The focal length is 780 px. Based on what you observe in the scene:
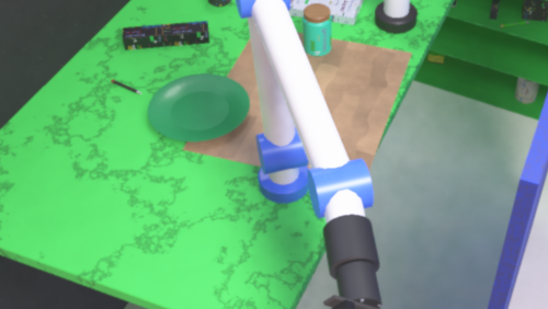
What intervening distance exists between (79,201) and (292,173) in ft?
1.39

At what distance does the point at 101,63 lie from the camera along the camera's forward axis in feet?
6.11

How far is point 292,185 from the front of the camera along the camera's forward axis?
1507mm

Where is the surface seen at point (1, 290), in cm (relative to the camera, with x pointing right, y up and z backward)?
(-63.4, -31.9, -187.4)

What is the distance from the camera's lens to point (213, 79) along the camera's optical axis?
5.832ft

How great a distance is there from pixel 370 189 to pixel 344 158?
0.215ft

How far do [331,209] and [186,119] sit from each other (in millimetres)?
637

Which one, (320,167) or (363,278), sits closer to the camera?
(363,278)

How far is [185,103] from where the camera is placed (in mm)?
1740

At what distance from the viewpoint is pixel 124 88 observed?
1.79m

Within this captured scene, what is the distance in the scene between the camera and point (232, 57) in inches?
72.97

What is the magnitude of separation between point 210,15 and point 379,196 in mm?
1041

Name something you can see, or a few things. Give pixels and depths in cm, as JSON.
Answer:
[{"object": "plate", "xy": [198, 107], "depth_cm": 172.7}]

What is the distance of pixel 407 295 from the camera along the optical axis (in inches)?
95.56

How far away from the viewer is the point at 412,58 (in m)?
1.82

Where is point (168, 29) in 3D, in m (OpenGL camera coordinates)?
(-0.250, 0.298, -1.885)
